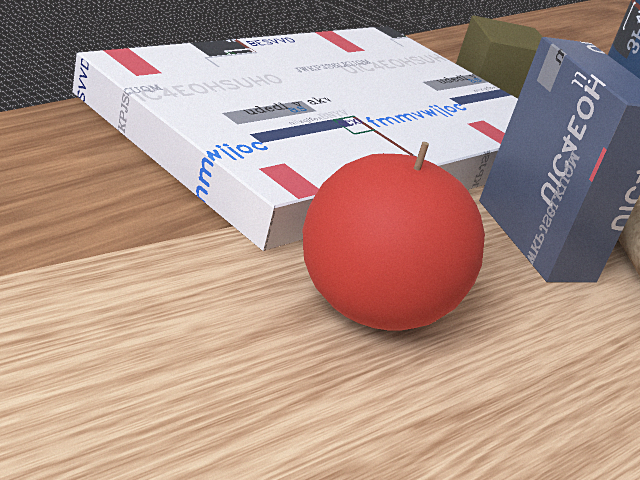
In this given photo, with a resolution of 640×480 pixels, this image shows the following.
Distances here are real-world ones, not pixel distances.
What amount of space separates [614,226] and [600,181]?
0.03 metres

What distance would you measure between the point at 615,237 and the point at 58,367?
0.24m

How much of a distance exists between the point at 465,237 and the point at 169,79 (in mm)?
185

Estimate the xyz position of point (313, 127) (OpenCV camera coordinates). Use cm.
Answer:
(-0.3, -5.2, 42.0)

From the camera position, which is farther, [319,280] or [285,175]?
[285,175]

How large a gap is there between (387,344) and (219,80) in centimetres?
17.6

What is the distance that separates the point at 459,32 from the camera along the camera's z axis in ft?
2.25

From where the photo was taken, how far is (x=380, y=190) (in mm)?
305

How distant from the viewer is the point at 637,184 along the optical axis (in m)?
0.38

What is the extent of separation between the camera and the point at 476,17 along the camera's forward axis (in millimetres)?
566

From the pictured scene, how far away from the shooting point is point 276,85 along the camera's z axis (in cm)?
45.1

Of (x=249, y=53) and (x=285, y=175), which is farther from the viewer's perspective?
(x=249, y=53)

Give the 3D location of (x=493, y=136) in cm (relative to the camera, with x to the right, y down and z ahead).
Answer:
(8.9, -5.3, 46.4)

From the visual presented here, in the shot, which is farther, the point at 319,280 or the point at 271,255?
the point at 271,255

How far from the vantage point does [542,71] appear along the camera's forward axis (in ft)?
1.31

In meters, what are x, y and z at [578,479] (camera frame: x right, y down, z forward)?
(0.084, 0.078, 0.293)

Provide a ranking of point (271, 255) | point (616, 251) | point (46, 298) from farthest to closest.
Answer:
point (616, 251) > point (271, 255) > point (46, 298)

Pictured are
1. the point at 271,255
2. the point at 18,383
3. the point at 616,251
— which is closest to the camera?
the point at 18,383

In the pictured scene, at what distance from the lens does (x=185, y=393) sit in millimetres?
283

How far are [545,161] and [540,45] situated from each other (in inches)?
2.06

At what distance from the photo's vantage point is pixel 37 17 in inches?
83.20

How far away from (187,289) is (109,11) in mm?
2072

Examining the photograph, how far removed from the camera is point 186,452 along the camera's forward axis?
0.26 meters
